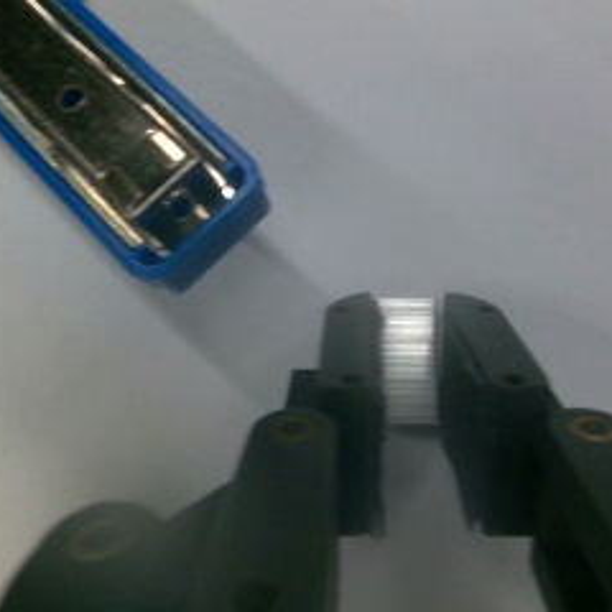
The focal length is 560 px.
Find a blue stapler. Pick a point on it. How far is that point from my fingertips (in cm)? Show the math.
Where the fingertips would meet: at (402, 347), depth ≈ 11.2 cm
Blue stapler: at (93, 141), depth ≈ 8.4 cm
Ahead = object depth - fingertip depth = 8.4 - 11.2 = -2.8 cm
Right of the fingertips ≈ -4.9 cm
Down from the fingertips ≈ -3.3 cm
Total distance = √(ahead² + right² + down²) = √((-2.8)² + (-4.9)² + (-3.3)²) = 6.5 cm
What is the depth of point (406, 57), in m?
0.13
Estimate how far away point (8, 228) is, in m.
0.12
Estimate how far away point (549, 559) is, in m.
0.07
